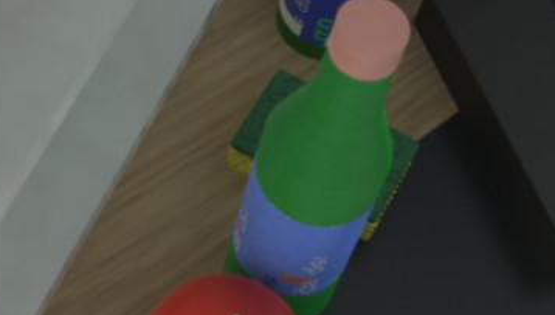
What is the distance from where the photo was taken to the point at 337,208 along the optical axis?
0.626 metres

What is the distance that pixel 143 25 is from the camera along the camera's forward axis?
79.9cm

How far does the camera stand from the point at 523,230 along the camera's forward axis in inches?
31.07

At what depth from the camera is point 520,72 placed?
2.631 ft

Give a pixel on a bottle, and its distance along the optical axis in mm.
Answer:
[321,163], 607 mm

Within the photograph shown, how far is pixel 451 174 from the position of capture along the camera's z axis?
0.804 meters
